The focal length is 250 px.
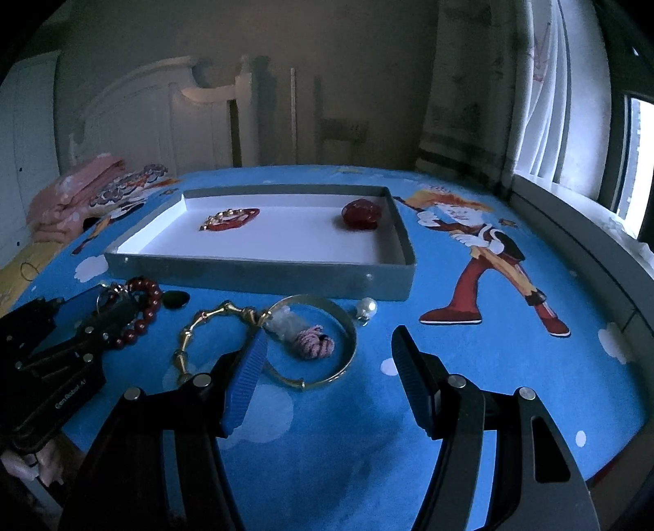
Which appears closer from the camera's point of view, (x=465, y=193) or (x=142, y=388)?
(x=142, y=388)

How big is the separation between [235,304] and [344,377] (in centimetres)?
9.1

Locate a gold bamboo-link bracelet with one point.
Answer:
(187, 335)

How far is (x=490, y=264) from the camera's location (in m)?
0.225

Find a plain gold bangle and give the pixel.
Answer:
(348,355)

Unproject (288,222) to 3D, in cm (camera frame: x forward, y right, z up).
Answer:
(28.0, -4.6, 5.3)

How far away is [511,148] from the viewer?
359 mm

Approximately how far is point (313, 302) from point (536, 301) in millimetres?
205

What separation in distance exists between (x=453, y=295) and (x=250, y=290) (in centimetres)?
16.1

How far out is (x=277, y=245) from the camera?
0.243m

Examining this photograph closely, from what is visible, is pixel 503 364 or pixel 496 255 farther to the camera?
pixel 496 255

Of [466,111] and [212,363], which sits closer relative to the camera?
[212,363]

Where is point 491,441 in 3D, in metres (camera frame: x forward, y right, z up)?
(0.089, 0.086, -0.091)

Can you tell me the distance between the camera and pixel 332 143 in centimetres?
91.7

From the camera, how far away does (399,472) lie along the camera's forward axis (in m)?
0.085

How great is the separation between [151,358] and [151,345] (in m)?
0.012

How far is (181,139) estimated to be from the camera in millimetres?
897

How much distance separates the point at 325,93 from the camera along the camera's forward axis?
0.803m

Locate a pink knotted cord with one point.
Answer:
[315, 347]

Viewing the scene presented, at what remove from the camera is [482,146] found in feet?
1.730
